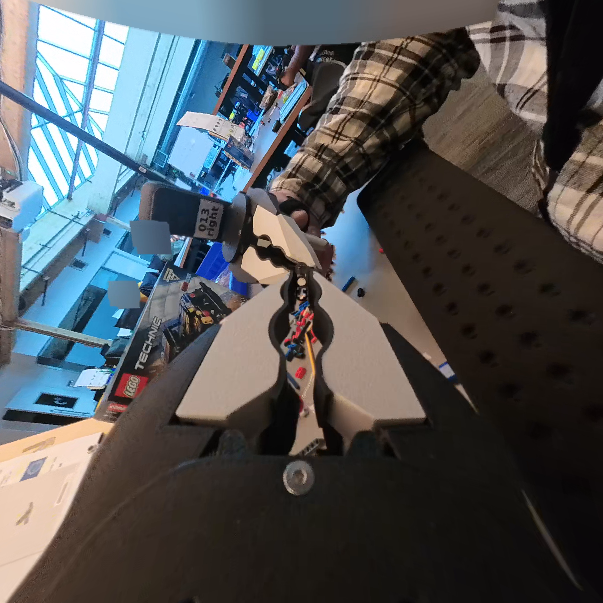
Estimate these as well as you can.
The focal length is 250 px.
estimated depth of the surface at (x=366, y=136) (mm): 294
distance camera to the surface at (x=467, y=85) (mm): 1370
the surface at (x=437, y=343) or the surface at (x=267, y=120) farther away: surface at (x=267, y=120)
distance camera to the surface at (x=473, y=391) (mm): 162
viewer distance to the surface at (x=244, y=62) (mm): 2108
